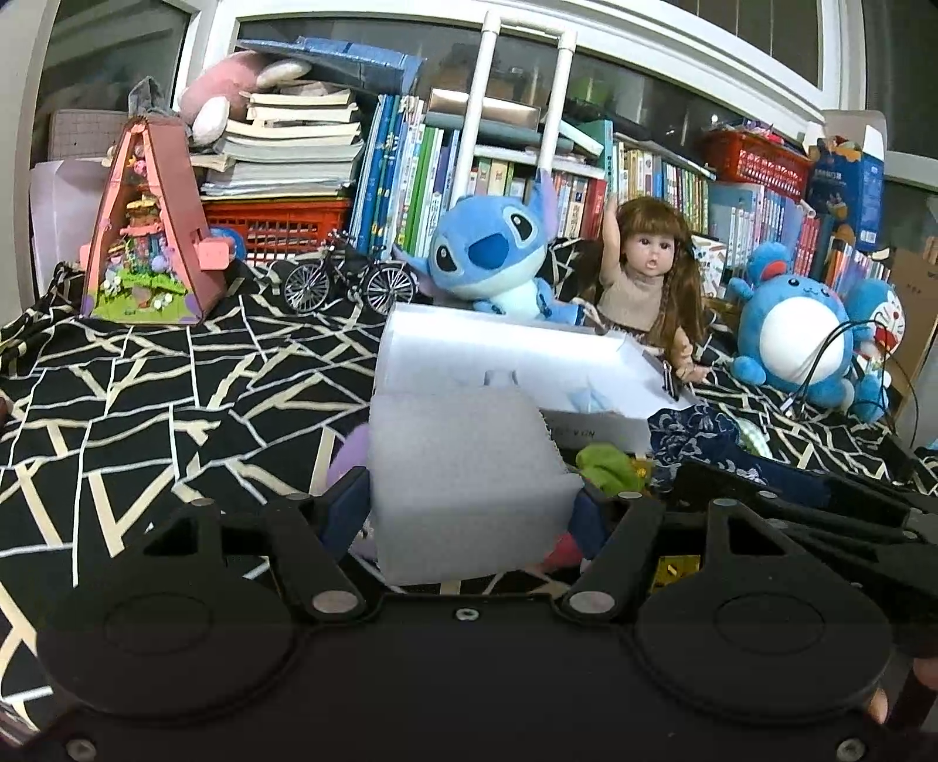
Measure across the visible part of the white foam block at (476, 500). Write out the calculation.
Physical size ≈ 6.2 cm
Edge pixels: (469, 389), (481, 575)
Size in the image = √((481 - 469)² + (575 - 389)²) = 186 px
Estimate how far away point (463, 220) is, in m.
0.49
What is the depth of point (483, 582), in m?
0.21
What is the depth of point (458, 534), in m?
0.12
